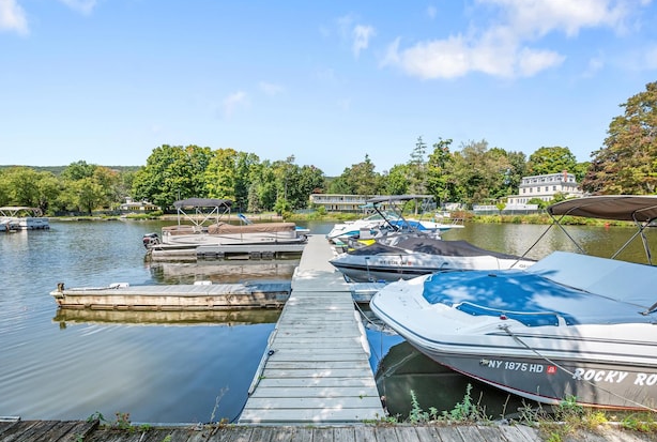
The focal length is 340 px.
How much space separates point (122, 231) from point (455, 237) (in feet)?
103

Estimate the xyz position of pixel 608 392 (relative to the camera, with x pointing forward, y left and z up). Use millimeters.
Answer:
(4303, -3522, -2157)

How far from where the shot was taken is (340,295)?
855 centimetres

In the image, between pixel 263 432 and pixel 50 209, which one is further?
pixel 50 209

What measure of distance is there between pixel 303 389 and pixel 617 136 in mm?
57208

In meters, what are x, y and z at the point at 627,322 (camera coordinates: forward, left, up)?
(4.38, -3.82, -1.30)

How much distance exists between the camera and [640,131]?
137 ft

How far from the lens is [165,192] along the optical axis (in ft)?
190

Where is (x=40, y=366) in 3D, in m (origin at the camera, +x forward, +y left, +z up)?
(6.71, 5.76, -2.90)

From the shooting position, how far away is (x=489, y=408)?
493 centimetres

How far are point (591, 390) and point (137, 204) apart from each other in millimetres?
85427

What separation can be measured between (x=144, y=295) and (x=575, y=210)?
429 inches

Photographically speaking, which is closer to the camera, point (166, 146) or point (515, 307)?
point (515, 307)

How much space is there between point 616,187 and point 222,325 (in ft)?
161

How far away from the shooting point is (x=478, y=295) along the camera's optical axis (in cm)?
543

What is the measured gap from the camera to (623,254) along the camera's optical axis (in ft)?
58.4

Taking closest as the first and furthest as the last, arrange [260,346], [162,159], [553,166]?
[260,346]
[162,159]
[553,166]

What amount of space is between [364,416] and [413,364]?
9.93ft

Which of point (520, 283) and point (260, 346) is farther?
point (260, 346)

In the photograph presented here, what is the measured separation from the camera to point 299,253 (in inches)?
774

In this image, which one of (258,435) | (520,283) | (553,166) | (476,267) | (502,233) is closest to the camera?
(258,435)

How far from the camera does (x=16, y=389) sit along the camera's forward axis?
19.4 feet

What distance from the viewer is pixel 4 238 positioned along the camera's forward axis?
94.6ft
